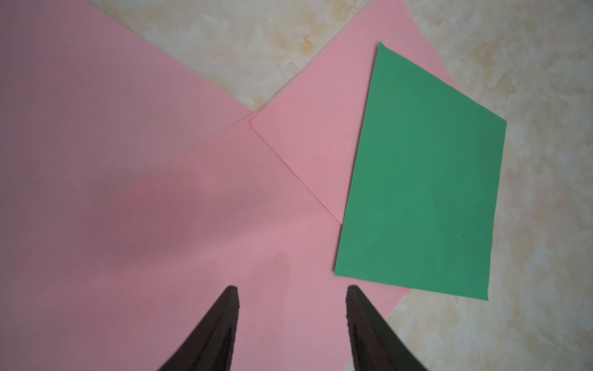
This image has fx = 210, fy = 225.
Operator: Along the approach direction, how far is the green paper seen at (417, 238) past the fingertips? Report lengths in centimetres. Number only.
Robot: 8.4
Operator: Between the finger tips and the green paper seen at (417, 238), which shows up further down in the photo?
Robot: The finger tips
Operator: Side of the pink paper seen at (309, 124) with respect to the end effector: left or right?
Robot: right
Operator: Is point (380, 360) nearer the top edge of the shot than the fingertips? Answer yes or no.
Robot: No
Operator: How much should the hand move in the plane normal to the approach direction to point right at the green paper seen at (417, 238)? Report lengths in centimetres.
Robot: right 11.2, down 4.1
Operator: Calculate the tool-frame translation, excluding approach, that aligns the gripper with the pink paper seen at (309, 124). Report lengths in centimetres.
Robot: right 1.2, up 5.2
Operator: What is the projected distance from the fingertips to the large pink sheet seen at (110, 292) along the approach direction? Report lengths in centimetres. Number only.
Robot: 1.4
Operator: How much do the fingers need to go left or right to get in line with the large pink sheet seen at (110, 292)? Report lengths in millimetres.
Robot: left 103
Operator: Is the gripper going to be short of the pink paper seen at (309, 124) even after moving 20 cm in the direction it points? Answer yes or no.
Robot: No
